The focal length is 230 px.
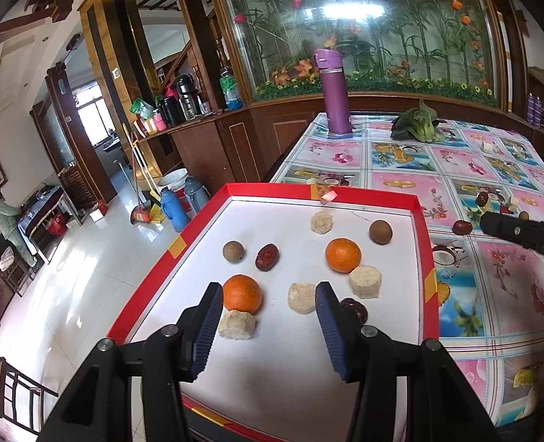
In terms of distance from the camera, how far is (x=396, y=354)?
2.46 inches

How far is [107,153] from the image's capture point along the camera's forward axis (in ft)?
10.95

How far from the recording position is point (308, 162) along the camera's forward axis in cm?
41.3

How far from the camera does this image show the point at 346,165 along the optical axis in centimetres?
39.2

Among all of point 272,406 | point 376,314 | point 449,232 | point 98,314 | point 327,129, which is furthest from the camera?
point 98,314

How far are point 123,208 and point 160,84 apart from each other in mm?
1597

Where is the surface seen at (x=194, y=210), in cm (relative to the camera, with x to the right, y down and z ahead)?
(-57.9, -7.9, 162.4)

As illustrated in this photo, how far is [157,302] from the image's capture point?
0.21 metres

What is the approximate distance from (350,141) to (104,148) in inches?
177.95

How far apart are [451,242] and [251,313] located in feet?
0.78

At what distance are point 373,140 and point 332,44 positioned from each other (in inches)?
39.49

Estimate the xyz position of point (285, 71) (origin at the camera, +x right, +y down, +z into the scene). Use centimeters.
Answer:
(9.0, -94.9, 121.2)

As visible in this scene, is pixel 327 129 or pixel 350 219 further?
pixel 327 129

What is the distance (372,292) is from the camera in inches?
6.54

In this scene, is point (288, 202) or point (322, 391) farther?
point (288, 202)

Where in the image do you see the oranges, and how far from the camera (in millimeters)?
(242, 294), 168 millimeters

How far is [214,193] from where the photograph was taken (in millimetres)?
1745

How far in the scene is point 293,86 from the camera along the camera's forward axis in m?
1.25
